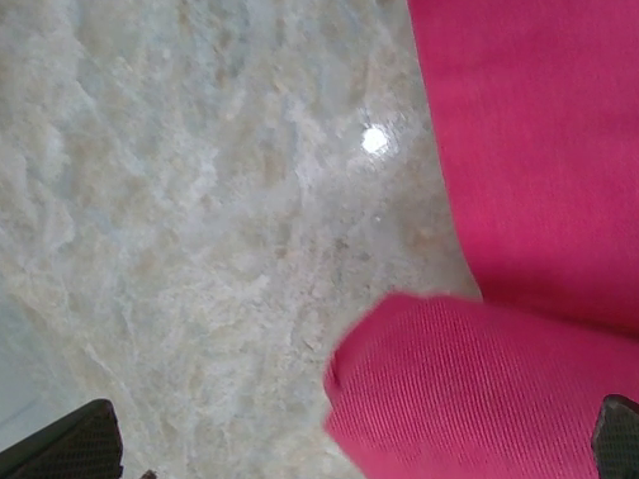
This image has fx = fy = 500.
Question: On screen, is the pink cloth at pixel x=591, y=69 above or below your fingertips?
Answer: In the 2D image, the pink cloth at pixel x=591, y=69 is above the fingertips.

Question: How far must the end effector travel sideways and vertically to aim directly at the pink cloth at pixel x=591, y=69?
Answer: Correction is 82 mm right and 53 mm up.

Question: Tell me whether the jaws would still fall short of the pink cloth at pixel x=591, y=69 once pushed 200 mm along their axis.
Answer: No

